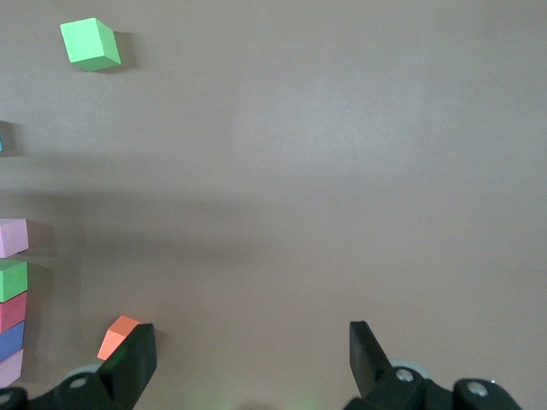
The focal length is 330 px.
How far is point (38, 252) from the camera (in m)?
0.663
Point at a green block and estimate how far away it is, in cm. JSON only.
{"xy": [90, 42], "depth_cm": 54.9}
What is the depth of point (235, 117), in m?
0.614
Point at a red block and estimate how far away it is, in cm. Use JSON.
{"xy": [116, 333], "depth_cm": 63.0}
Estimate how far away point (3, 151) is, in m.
0.631
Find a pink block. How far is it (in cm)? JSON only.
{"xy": [14, 235], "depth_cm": 62.2}
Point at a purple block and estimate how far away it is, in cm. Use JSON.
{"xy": [15, 360], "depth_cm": 68.4}
